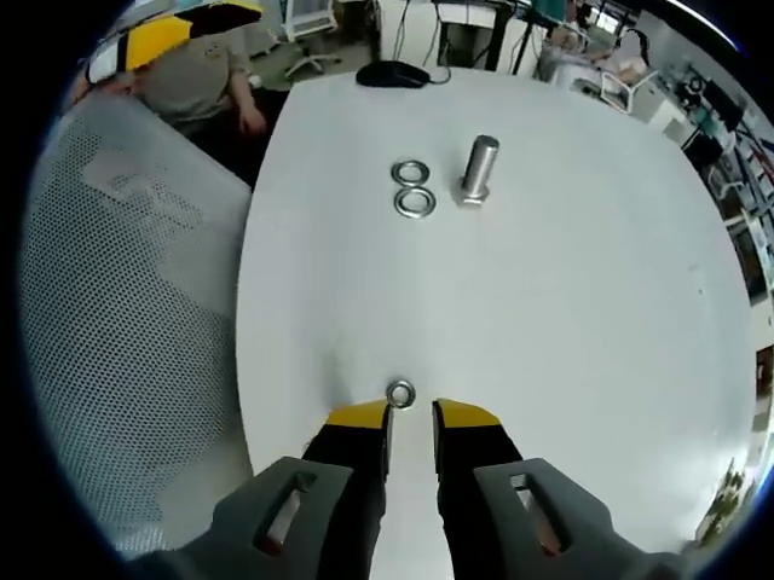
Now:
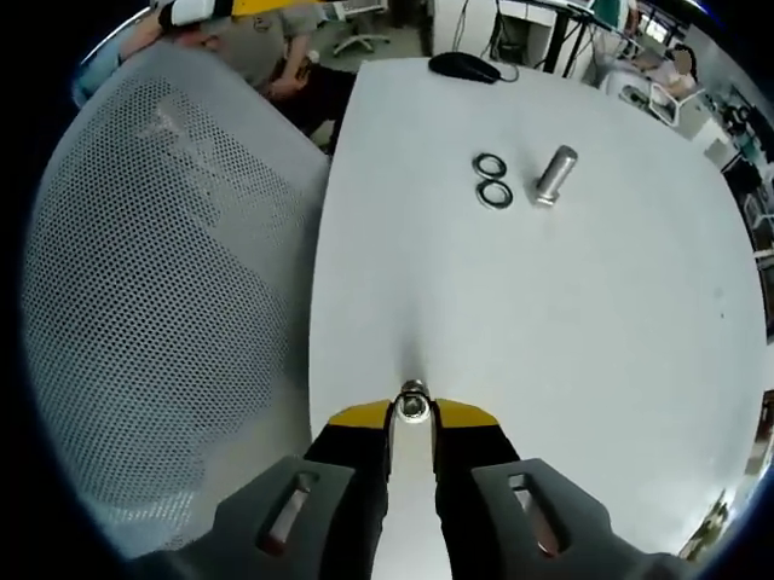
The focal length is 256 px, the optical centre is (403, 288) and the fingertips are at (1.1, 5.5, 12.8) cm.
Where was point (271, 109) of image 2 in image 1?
[185, 142]
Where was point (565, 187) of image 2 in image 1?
[497, 183]
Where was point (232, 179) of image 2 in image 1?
[153, 217]
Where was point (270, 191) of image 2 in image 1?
[190, 226]
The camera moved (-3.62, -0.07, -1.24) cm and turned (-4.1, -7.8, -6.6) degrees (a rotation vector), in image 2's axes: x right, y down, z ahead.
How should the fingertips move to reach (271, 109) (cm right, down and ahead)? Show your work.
In image 1: (185, 142)
Lens distortion: too large to triangulate
Estimated depth ≈ 16.5 cm
Right of the camera ≈ -12.0 cm
Down from the camera ≈ -16.2 cm
From the fingertips = (right, down, depth) - fingertips = (-12.0, -16.2, 16.5) - (1.1, 5.5, 12.8) = (-13.1, -21.7, 3.7) cm
Between the fingers? no
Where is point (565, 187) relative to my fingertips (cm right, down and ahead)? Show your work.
In image 1: (497, 183)
Lens distortion: too large to triangulate
Estimated depth ≈ 21.5 cm
Right of the camera ≈ 17.0 cm
Down from the camera ≈ -10.6 cm
From the fingertips = (right, down, depth) - fingertips = (17.0, -10.6, 21.5) - (1.1, 5.5, 12.8) = (15.9, -16.1, 8.7) cm
Between the fingers? no
